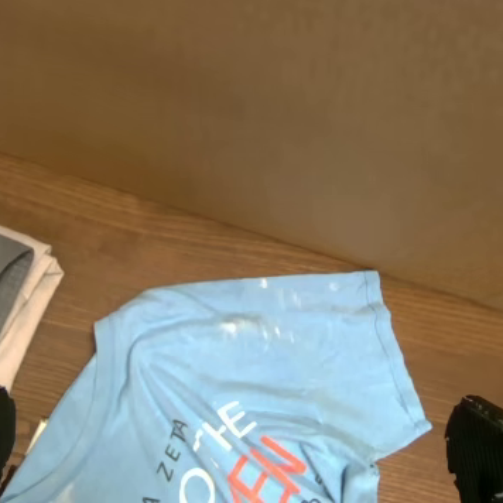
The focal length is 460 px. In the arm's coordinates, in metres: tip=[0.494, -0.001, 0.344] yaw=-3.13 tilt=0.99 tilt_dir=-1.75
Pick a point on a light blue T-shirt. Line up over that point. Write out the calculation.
Light blue T-shirt: at (240, 401)
Spot straight below the gripper: (117, 477)
Error right in the picture ≈ 0.109 m
Error up in the picture ≈ 0.070 m
Picture right, in the arm's axes = (cos(yaw), sin(yaw)) = (cos(-3.13), sin(-3.13)) = (-1.000, -0.012)
Picture up, in the arm's axes = (-sin(yaw), cos(yaw)) = (0.012, -1.000)
Move = error right * picture right + error up * picture up = 0.109 * (-1.000, -0.012) + 0.070 * (0.012, -1.000) = (-0.108, -0.071) m
Goal = tip + move = (0.494, -0.001) + (-0.108, -0.071) = (0.386, -0.072) m
Distance to move = sqrt((-0.108)^2 + (-0.071)^2) = 0.129 m
Lined up before moving (within 0.02 m)? 0.129 >= 0.02, so no
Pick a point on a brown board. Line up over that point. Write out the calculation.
Brown board: at (433, 134)
Spot straight below the gripper: (117, 477)
Error right in the picture ≈ 0.190 m
Error up in the picture ≈ 0.230 m
Picture right, in the arm's axes = (cos(yaw), sin(yaw)) = (cos(-3.13), sin(-3.13)) = (-1.000, -0.012)
Picture up, in the arm's axes = (-sin(yaw), cos(yaw)) = (0.012, -1.000)
Move = error right * picture right + error up * picture up = 0.190 * (-1.000, -0.012) + 0.230 * (0.012, -1.000) = (-0.187, -0.232) m
Goal = tip + move = (0.494, -0.001) + (-0.187, -0.232) = (0.307, -0.233) m
Distance to move = sqrt((-0.187)^2 + (-0.232)^2) = 0.298 m
Lined up before moving (within 0.02 m)? 0.298 >= 0.02, so no
